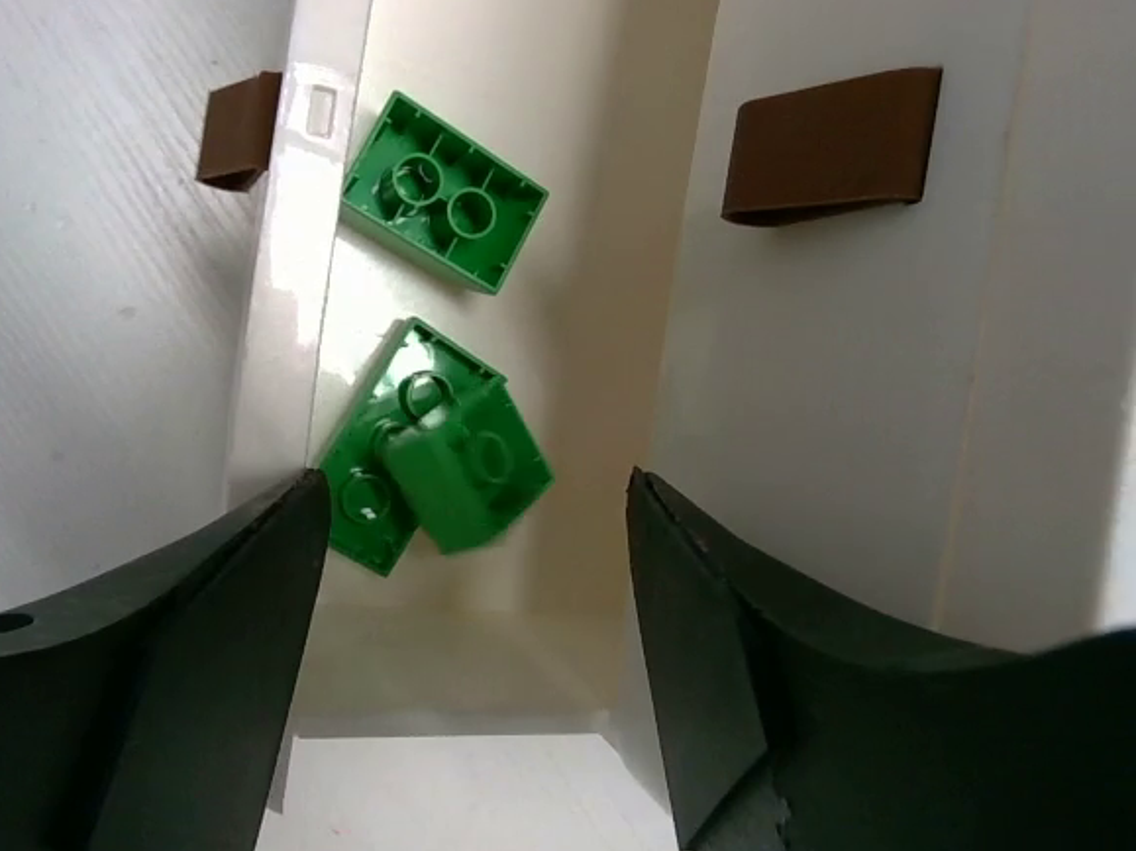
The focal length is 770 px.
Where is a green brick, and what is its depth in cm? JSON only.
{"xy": [426, 193], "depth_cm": 19.8}
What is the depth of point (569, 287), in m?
0.23
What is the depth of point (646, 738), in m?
0.16
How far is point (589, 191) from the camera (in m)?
0.23
